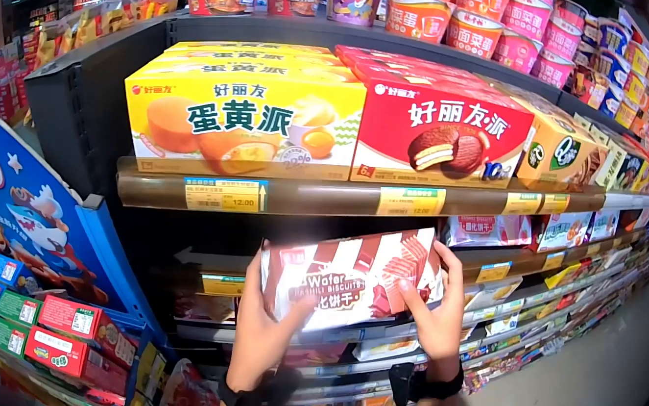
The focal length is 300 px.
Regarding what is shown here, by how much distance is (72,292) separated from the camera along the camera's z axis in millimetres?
315

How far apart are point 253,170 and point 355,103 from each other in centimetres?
12.2

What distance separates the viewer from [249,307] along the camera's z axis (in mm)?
318

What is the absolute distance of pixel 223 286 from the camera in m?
0.412

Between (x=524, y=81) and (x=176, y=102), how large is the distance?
0.756m

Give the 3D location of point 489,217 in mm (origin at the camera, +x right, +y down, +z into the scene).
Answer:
(321, 33, 523)

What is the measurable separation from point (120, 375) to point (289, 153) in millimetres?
354

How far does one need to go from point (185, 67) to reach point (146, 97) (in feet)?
0.154

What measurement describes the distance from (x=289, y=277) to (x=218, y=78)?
0.230 meters

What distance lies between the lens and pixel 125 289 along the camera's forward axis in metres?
0.309

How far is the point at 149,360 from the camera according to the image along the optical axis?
361 millimetres

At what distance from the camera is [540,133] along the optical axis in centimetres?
35.5

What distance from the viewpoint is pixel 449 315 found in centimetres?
33.4

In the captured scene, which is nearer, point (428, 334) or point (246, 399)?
point (246, 399)

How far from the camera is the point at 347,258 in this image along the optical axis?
0.361m

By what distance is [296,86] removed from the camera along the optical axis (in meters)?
0.252

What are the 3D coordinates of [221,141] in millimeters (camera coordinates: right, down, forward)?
(-99, -58, 274)

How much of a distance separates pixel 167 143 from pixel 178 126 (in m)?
0.024

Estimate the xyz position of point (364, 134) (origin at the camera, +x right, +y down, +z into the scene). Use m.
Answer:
(0.041, -0.068, 0.297)
